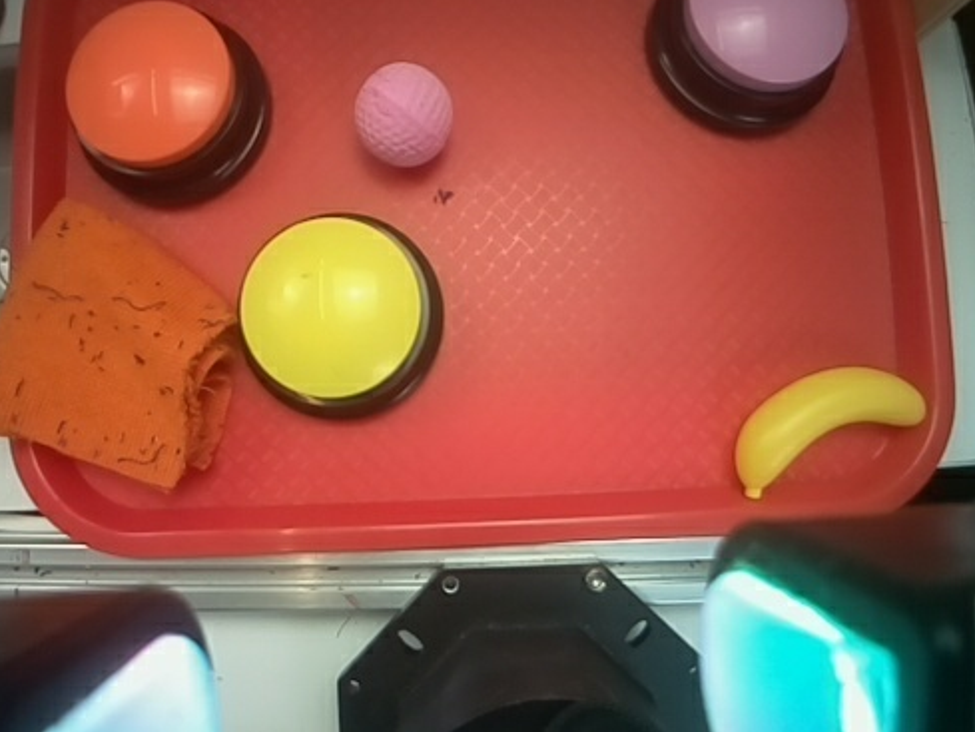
A vertical partition drawn in the image halfway between the pink button near (762,20) and the orange button near (164,86) splits the picture in two. Which part holds the pink button near (762,20): left or right? Answer in JSON.
Answer: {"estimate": "right"}
Which side of the orange button near (164,86) needs a block so the pink button near (762,20) can't slide sideways into it, left or right, from the camera's view? Answer in JSON.
Answer: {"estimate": "right"}
